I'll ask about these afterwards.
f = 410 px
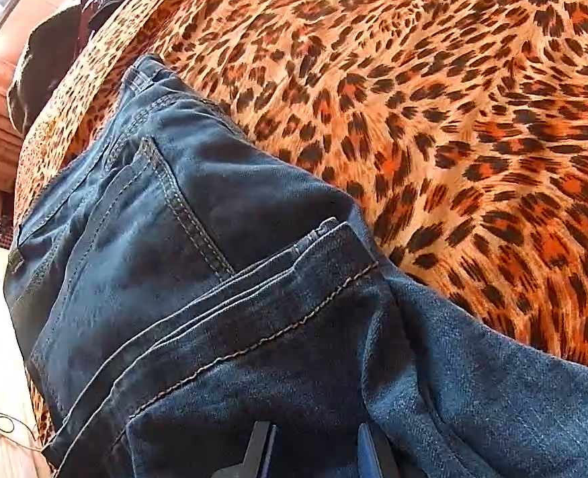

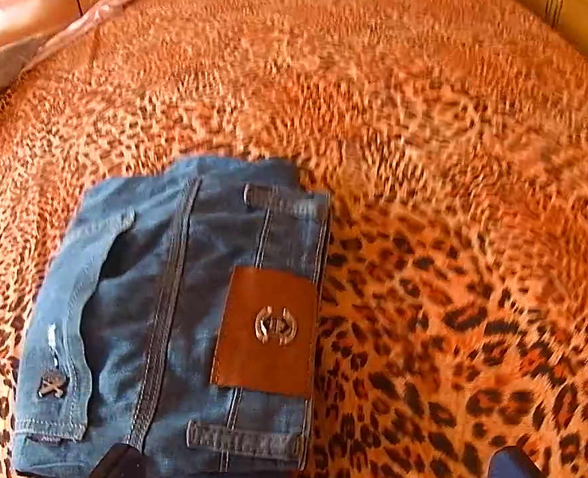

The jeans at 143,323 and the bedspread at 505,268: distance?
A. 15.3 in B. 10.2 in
B

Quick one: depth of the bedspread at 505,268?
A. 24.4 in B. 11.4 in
B

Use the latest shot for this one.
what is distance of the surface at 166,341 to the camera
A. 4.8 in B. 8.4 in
B

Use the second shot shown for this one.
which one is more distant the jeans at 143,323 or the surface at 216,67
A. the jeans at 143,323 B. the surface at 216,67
B

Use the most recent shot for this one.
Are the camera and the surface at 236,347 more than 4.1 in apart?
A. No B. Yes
B

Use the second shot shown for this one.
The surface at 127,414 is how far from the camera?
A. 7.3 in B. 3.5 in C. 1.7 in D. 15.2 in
A

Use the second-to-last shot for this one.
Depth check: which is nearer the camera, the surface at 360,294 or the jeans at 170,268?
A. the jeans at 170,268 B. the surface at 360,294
B

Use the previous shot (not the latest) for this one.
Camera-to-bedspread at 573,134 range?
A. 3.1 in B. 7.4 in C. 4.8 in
C

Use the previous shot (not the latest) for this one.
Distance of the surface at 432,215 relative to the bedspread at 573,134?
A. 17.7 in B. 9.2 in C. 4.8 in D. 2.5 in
D

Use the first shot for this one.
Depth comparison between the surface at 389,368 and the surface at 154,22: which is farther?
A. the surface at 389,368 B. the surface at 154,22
B

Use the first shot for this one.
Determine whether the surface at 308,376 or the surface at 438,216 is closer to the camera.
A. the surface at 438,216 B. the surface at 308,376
B

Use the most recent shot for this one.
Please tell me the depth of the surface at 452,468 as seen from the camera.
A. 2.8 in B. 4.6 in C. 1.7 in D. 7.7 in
D

